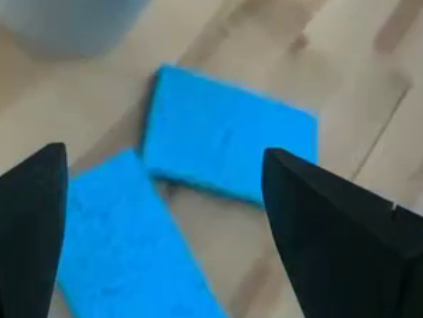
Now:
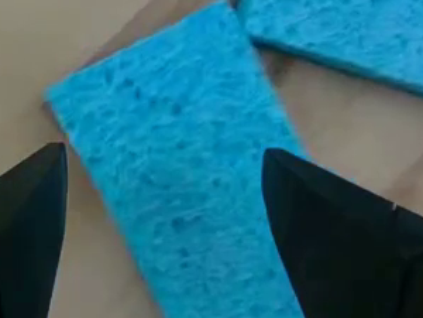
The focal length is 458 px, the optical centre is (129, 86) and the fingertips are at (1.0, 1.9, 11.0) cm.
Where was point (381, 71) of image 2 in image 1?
[233, 189]
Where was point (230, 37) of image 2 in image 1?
[137, 172]
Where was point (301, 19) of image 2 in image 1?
[180, 158]
